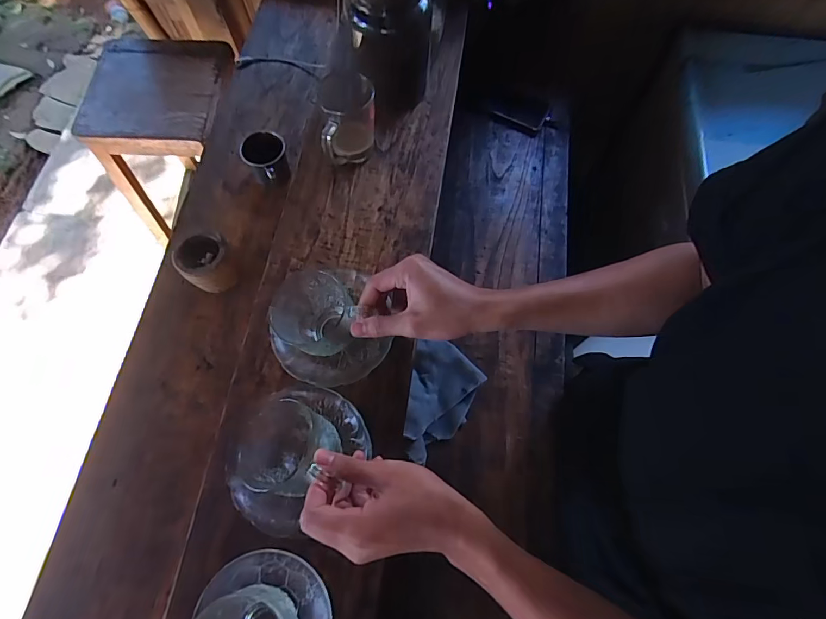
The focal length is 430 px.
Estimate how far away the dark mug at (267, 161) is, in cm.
73.2
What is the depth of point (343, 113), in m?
0.497
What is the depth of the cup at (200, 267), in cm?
65.5
